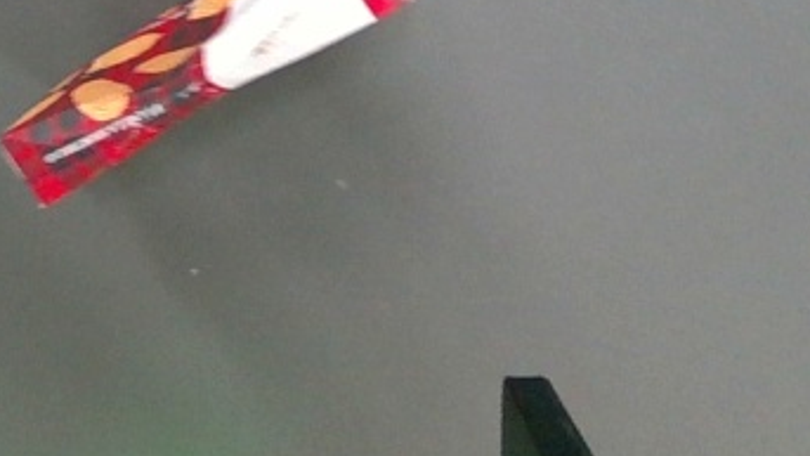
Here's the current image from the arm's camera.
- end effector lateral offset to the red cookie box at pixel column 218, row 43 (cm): left 2
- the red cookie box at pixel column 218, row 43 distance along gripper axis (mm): 246
